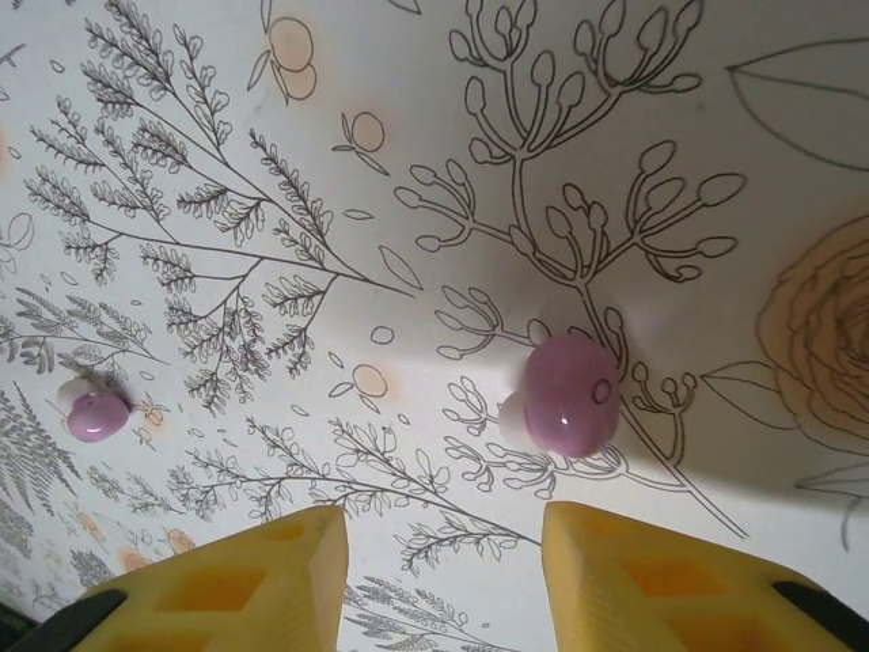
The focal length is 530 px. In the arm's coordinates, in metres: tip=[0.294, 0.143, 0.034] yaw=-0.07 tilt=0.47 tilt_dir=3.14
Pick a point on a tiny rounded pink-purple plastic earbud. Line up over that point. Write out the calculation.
Tiny rounded pink-purple plastic earbud: pixel (562, 410)
Going straight down, the gripper lands at: (497, 443)
Error right in the picture ≈ 0.016 m
Error up in the picture ≈ 0.021 m
Picture right, in the arm's axes = (cos(yaw), sin(yaw)) = (cos(-0.07), sin(-0.07)) = (0.998, -0.070)
Picture up, in the arm's axes = (-sin(yaw), cos(yaw)) = (0.070, 0.998)
Move = error right · picture right + error up · picture up = 0.016 · (0.998, -0.070) + 0.021 · (0.070, 0.998) = (0.017, 0.020) m
Goal = tip + move = (0.294, 0.143) + (0.017, 0.020) = (0.311, 0.163) m
Distance to move = √(0.017² + 0.020²) = 0.026 m
Lined up already (within 0.02 m)? 0.026 ≥ 0.02, so no
